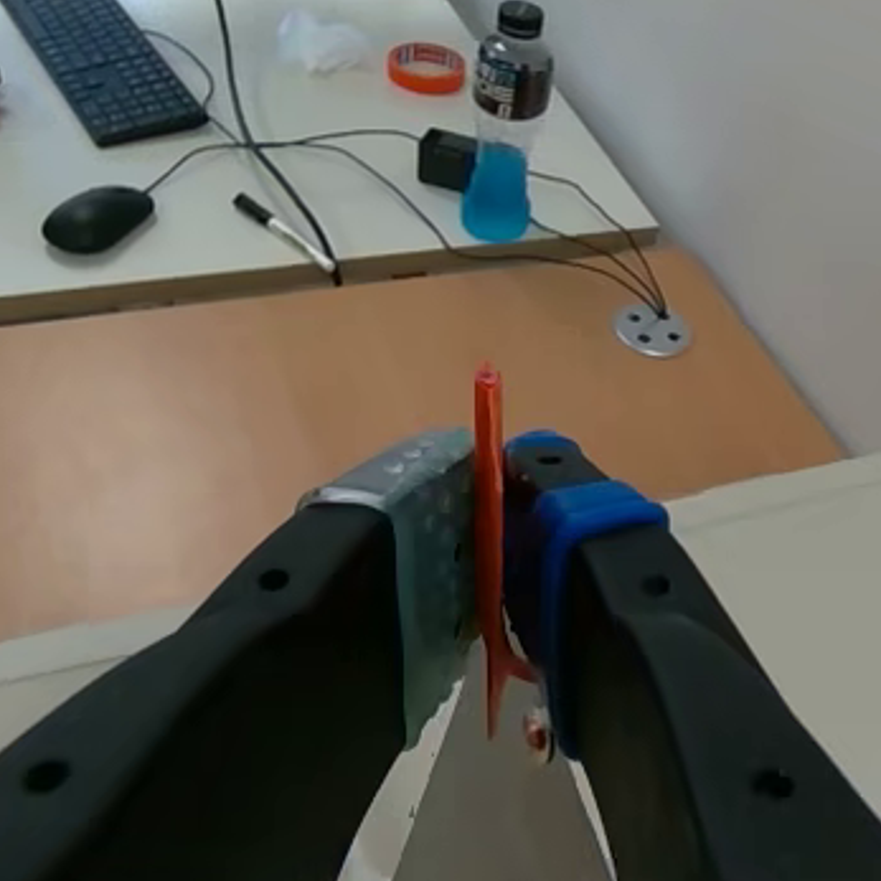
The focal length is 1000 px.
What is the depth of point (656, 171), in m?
1.072
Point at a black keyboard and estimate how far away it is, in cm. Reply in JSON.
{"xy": [90, 49], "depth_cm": 106.7}
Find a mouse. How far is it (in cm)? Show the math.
Position in the image: (97, 217)
Endpoints: (49, 244), (151, 193)
Size in the image = sqrt((151 - 49)^2 + (244 - 193)^2) = 114 px
Physical size ≈ 10.3 cm
Depth = focal length * physical size / size in the image = 1000 * 10.3 / 114 = 90.4 cm
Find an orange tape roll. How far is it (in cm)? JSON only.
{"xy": [427, 69], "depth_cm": 117.0}
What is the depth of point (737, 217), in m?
0.949
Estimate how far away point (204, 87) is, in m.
1.075
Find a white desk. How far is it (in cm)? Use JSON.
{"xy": [336, 102], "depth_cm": 109.8}
